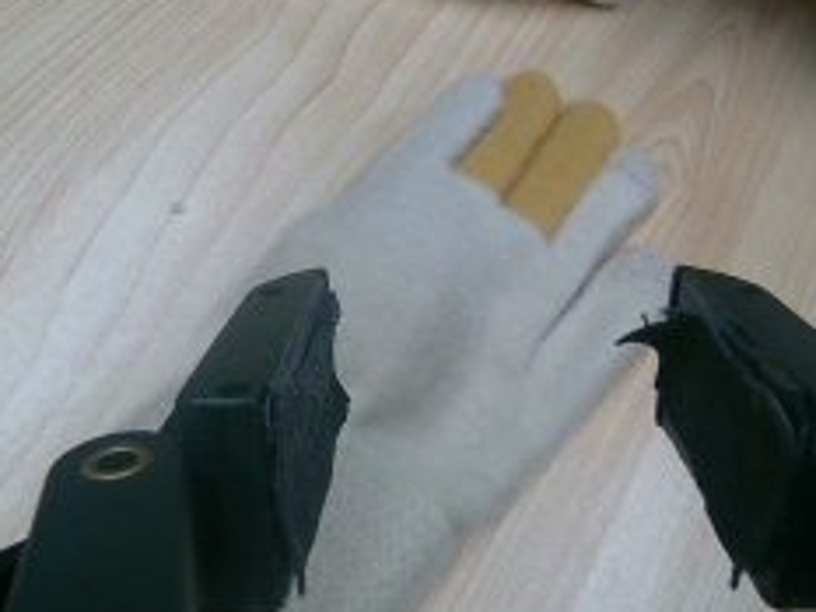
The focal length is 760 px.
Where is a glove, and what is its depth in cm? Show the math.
Position in the image: (492, 302)
Opposite edges: (278, 245), (533, 474)
Apparent span = sqrt((533 - 278)^2 + (474 - 245)^2) = 343 px
Physical span ≈ 9.4 cm
Depth = focal length * physical span / apparent span = 760 * 9.4 / 343 = 20.8 cm
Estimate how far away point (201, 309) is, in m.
0.20
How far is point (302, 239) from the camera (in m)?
0.21
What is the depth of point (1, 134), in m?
0.21
